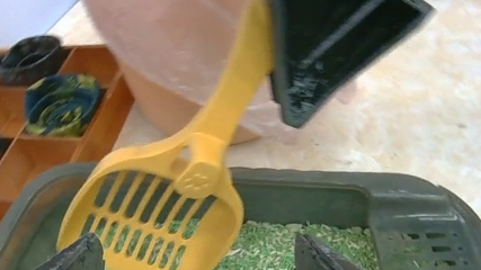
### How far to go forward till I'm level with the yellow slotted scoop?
Roughly 8.8 centimeters ahead of the tips.

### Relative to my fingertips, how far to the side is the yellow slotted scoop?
That's 2.2 centimeters left.

